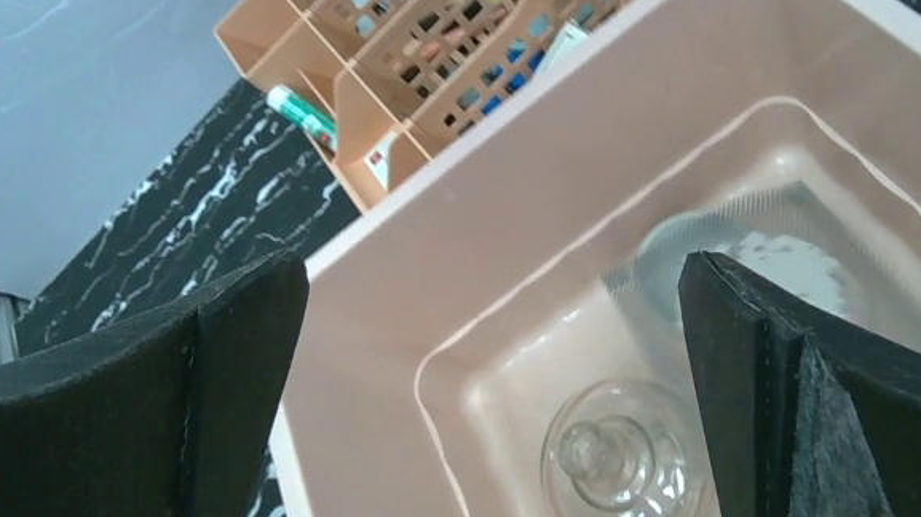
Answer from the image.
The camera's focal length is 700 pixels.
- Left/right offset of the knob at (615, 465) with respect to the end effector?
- right 4.5 cm
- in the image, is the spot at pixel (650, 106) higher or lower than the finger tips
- higher
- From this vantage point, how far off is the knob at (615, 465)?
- roughly 28.9 cm
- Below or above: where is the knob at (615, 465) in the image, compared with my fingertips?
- below
